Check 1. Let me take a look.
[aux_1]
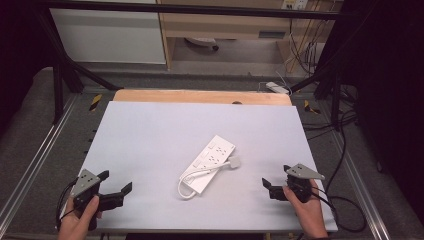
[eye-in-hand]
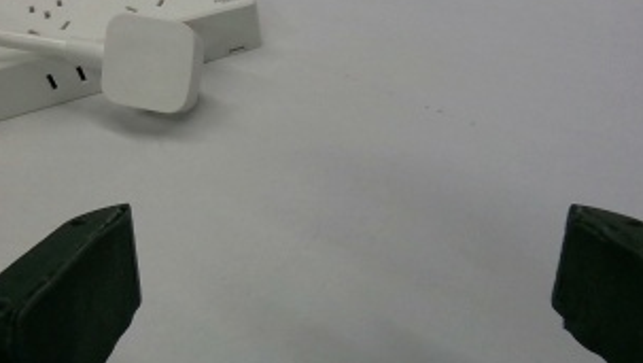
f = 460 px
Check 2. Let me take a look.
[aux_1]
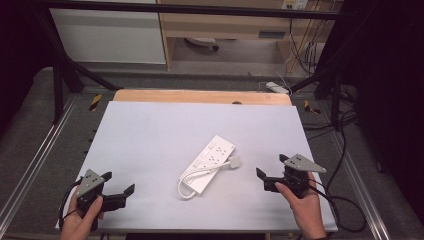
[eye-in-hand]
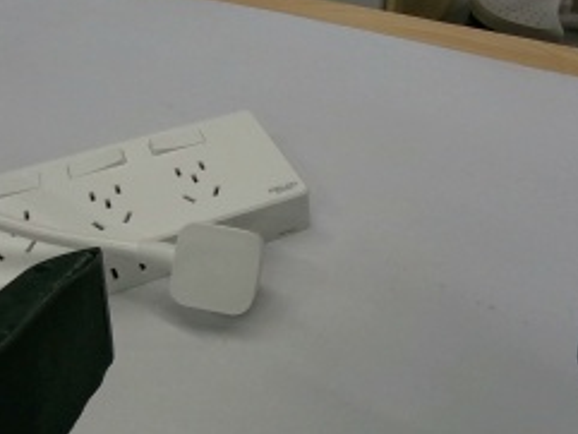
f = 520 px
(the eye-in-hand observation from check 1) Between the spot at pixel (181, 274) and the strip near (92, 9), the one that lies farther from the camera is the strip near (92, 9).
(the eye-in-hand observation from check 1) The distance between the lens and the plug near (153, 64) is 0.180 m.
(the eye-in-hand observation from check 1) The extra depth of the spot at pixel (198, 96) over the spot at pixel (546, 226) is 0.048 m.
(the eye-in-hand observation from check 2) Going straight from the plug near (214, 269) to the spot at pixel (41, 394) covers 0.146 m.
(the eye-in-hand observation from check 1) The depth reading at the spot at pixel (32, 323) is 0.059 m.
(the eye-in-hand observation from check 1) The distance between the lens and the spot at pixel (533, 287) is 0.145 m.
